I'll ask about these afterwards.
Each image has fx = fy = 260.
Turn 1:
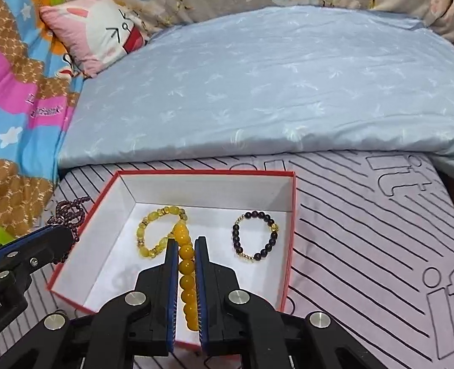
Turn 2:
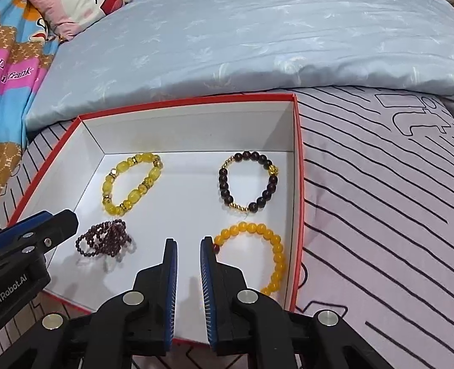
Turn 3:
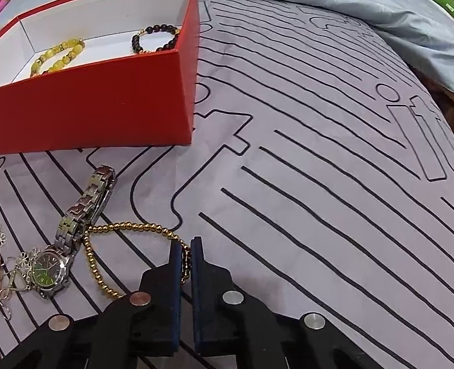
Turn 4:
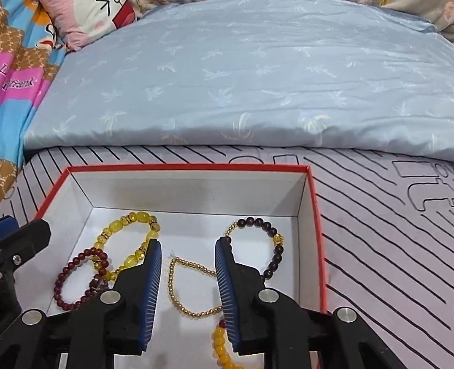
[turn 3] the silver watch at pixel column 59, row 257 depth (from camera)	4.6 inches
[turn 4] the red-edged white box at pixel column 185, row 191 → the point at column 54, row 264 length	5.8 inches
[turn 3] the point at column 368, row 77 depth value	8.2 inches
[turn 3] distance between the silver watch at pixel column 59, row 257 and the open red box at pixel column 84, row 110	3.3 inches
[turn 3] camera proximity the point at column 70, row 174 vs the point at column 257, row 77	The point at column 70, row 174
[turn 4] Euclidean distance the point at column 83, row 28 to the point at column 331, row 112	30.7 inches
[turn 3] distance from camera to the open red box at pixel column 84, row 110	5.1 inches
